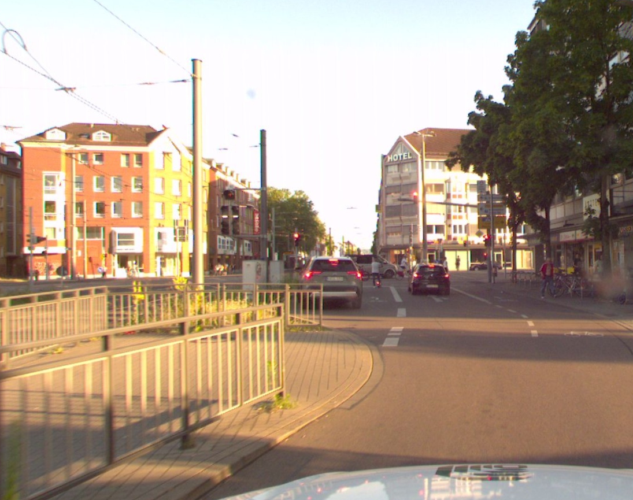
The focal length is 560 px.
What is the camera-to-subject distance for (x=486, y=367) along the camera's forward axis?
7201 millimetres

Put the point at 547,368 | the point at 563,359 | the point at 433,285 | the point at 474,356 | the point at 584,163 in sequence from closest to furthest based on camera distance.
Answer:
1. the point at 547,368
2. the point at 563,359
3. the point at 474,356
4. the point at 584,163
5. the point at 433,285

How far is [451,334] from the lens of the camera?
10717 mm

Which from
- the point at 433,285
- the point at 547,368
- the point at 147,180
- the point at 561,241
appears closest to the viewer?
the point at 547,368

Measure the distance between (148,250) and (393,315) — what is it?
69733 millimetres

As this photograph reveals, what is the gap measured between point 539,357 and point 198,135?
417 inches

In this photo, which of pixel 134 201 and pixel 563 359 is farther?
pixel 134 201

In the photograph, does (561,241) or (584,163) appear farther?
(561,241)

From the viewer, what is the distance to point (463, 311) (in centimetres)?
1612

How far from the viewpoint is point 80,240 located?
3228 inches

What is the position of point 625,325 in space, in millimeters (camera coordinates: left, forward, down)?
(-6679, 10890, 1647)

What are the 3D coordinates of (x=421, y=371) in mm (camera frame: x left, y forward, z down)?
(-1397, 7163, 1555)

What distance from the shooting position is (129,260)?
282 feet

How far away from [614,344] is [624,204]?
1974cm

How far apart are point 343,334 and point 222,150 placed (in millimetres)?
13696

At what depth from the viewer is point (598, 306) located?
635 inches

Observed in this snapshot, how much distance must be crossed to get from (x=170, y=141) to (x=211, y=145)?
210ft

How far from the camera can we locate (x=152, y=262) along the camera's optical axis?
269ft

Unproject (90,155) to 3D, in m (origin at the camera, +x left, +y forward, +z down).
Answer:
(26.67, 82.20, -11.80)

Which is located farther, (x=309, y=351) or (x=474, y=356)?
(x=309, y=351)

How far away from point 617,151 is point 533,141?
8.29 feet

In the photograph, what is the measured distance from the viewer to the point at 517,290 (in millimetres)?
25459

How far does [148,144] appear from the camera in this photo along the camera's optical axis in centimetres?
8181
